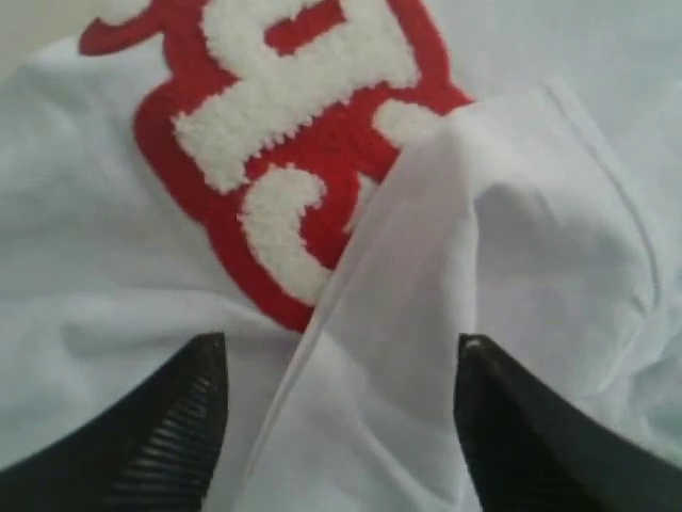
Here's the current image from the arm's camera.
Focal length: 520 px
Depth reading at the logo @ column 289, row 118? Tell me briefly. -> About 140 mm from the camera.
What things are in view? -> White fabric, a fuzzy red-and-white patch, two dark gripper fingers
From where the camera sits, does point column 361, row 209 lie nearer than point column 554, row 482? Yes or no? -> no
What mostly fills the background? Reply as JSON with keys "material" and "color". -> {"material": "fabric", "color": "white"}
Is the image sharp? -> No, the image is somewhat soft and blurry, especially at the gripper fingers.
